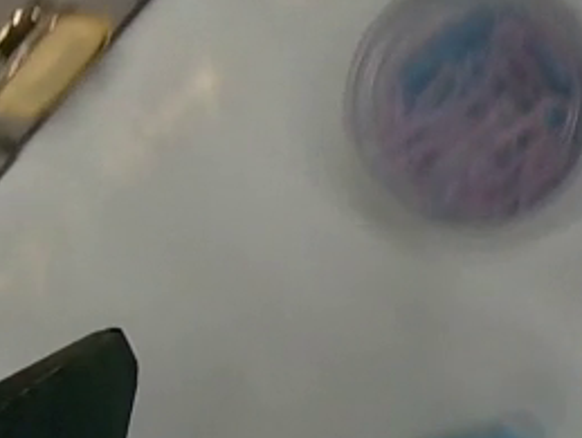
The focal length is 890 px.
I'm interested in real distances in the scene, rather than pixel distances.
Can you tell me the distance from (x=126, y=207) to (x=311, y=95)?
6.9cm

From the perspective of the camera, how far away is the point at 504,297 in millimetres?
237

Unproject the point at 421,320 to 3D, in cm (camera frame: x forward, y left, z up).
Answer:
(24.6, -3.7, -2.8)

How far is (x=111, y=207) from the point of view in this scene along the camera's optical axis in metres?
0.286

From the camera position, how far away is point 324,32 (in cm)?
26.1

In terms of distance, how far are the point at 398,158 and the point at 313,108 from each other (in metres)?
0.069

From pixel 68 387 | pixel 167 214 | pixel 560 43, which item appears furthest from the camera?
pixel 167 214

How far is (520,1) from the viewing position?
19.4 cm

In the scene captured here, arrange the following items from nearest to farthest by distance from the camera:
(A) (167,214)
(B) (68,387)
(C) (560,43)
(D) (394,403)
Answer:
(B) (68,387) < (C) (560,43) < (D) (394,403) < (A) (167,214)

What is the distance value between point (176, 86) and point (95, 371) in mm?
158

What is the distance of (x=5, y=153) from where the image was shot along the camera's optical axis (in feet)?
0.970

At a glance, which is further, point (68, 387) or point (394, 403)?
point (394, 403)

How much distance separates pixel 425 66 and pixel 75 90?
139 mm

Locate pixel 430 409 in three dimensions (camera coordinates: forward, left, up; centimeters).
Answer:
(24.3, -3.9, -5.3)

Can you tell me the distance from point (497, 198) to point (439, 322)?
0.207ft

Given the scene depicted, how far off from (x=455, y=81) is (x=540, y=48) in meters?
0.020

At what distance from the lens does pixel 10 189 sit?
0.300m

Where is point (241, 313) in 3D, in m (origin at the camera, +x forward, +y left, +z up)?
(0.267, 0.014, -0.028)

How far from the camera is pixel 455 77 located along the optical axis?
0.635 feet

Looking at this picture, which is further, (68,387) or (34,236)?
(34,236)

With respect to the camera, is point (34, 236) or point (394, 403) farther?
point (34, 236)

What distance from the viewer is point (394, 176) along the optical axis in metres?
0.199

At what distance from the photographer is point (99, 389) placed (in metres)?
0.136
